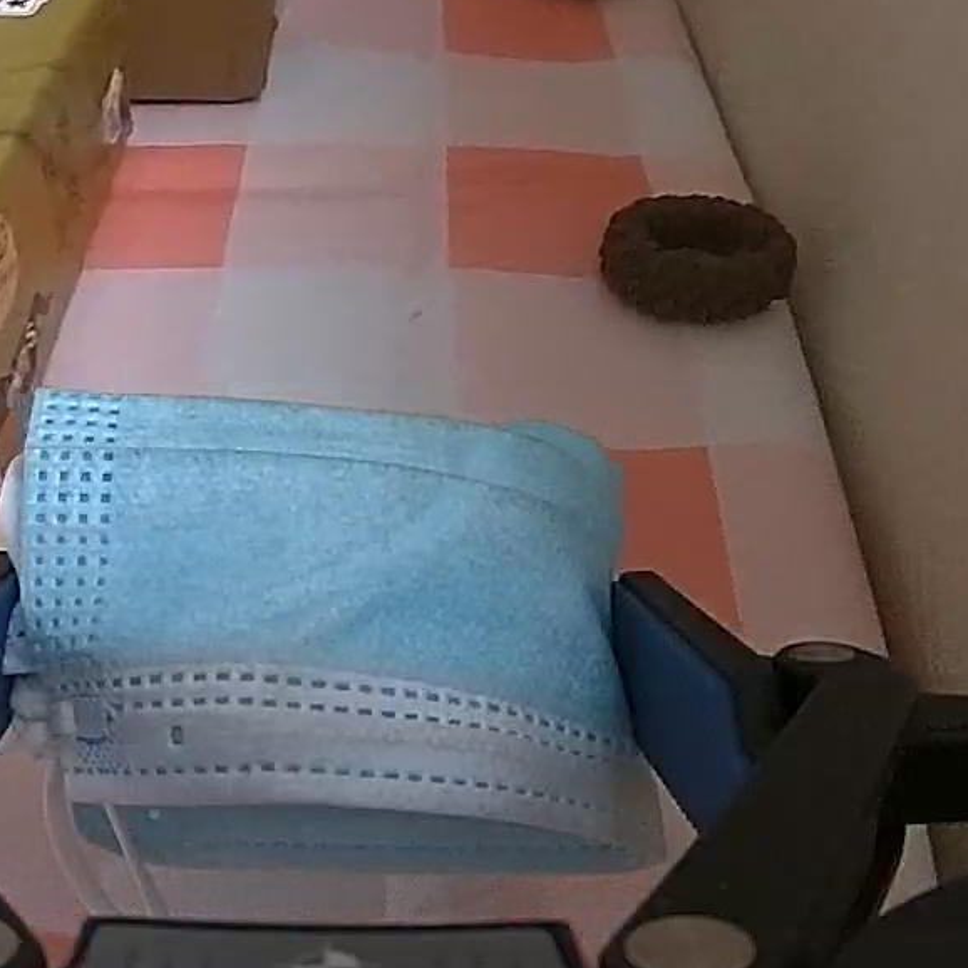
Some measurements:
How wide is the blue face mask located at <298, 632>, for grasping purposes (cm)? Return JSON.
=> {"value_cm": 6}
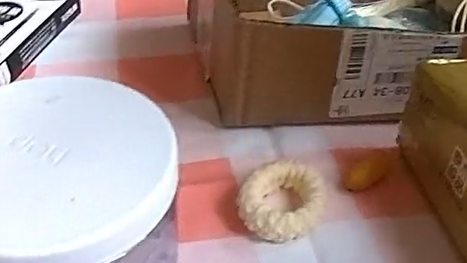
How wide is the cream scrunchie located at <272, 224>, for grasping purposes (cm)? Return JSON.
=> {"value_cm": 4}
